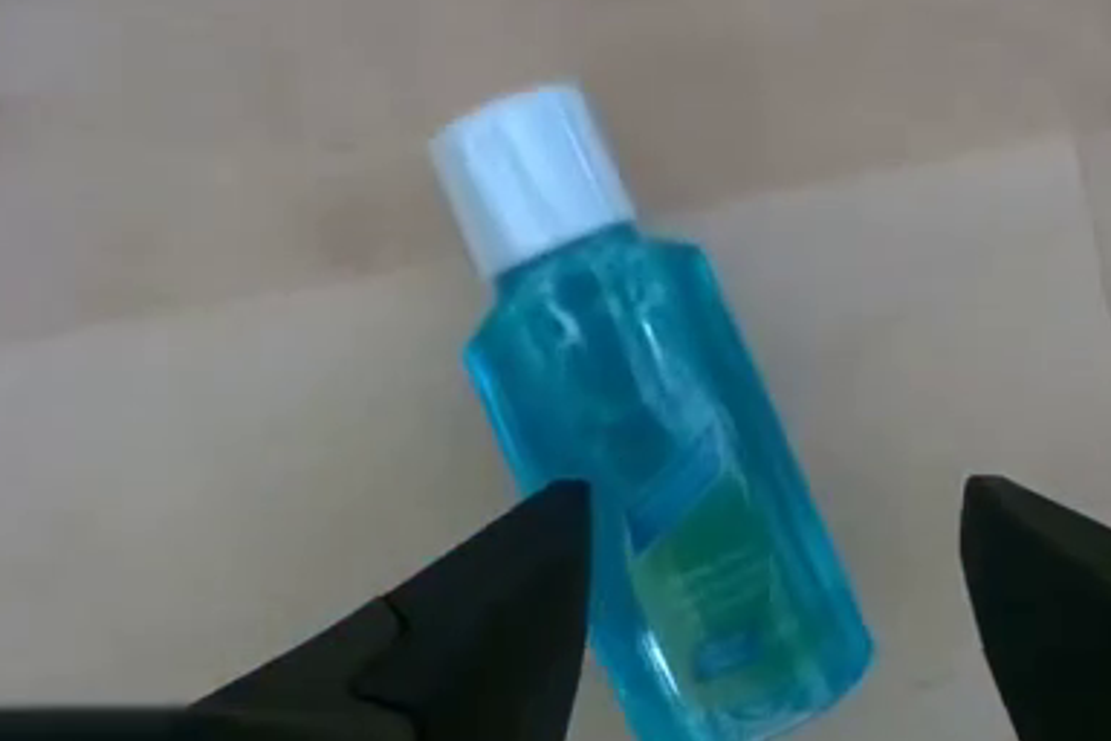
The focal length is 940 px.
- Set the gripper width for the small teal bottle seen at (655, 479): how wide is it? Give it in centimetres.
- Approx. 3.7 cm
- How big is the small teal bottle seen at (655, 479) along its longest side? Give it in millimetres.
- Approx. 97 mm
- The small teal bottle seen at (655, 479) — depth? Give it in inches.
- Approx. 4.9 in
